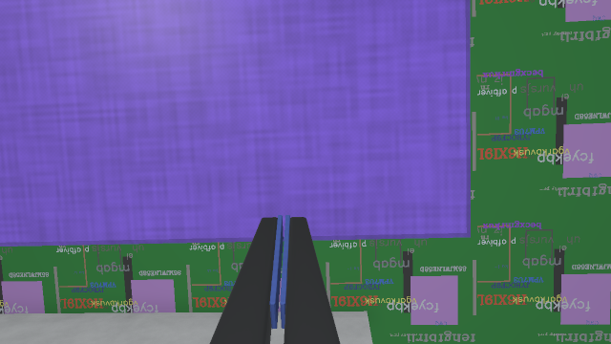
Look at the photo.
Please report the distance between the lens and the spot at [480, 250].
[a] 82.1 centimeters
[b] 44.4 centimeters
a
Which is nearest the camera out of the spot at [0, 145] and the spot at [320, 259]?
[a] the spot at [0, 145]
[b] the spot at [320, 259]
a
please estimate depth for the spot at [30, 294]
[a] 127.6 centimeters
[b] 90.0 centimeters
b
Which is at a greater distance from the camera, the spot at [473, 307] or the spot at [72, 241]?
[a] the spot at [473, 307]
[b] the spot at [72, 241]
a
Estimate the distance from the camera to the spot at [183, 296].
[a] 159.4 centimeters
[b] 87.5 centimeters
b
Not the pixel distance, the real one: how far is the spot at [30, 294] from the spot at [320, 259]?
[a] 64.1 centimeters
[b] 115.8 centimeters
a
